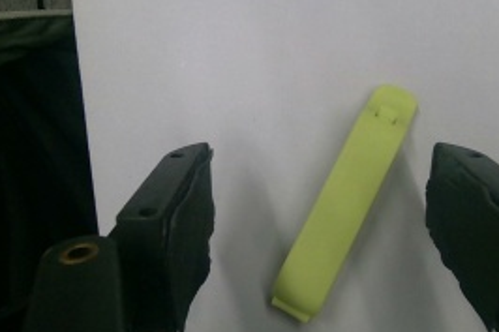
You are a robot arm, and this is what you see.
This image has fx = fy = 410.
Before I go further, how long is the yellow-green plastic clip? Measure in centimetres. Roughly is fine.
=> 7 centimetres
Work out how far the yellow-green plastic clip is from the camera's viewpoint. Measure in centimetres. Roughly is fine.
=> 11 centimetres
